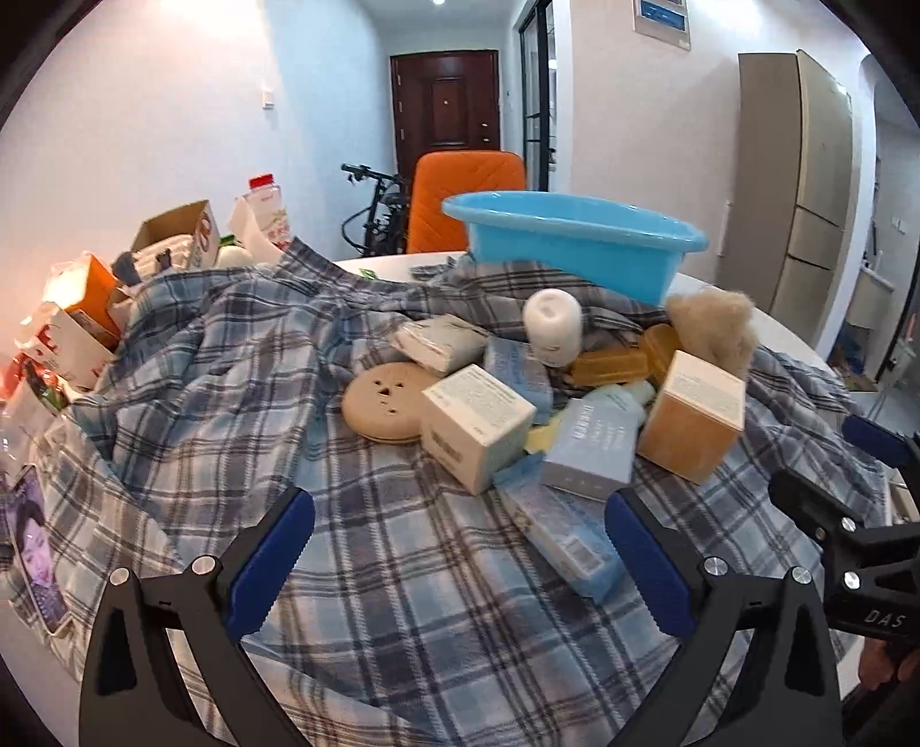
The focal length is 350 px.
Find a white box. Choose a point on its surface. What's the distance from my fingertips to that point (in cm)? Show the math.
Where the fingertips would meet: pixel (458, 480), depth ~ 13.1 cm
White box: pixel (478, 423), depth ~ 18.4 cm
Ahead = object depth - fingertip depth = 18.4 - 13.1 = 5.3 cm
Right of the fingertips ~ 1.0 cm
Down from the fingertips ~ -1.7 cm
Straight-line distance = sqrt(ahead**2 + right**2 + down**2) = sqrt(5.3**2 + 1.0**2 + (-1.7)**2) = 5.7 cm
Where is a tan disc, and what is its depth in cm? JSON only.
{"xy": [383, 403], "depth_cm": 24.9}
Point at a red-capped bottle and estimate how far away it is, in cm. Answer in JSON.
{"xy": [266, 199], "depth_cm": 41.2}
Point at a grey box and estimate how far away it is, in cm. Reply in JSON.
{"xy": [593, 449], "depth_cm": 18.2}
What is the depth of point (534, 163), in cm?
240.1
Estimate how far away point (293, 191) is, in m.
1.288
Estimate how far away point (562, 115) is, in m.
1.277
